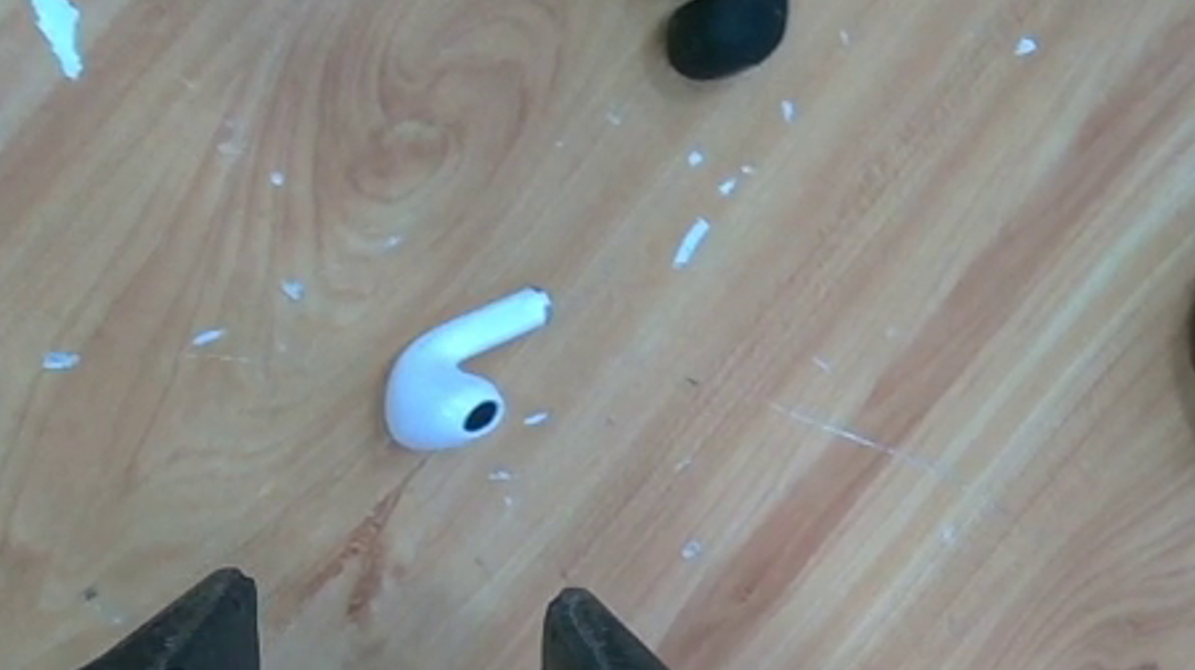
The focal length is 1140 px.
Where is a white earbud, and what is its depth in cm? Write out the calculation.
Pixel: (441, 401)
Opposite edges: (448, 322), (497, 421)
Apparent size = √((497 - 448)² + (421 - 322)²) = 110 px
Real size ≈ 1.7 cm
Distance = focal length · real size / apparent size = 1140 · 1.7 / 110 = 17.6 cm
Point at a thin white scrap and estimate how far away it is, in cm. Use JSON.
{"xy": [51, 9], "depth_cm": 14.8}
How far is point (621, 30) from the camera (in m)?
0.172
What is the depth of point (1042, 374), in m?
0.216
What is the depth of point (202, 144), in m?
0.159
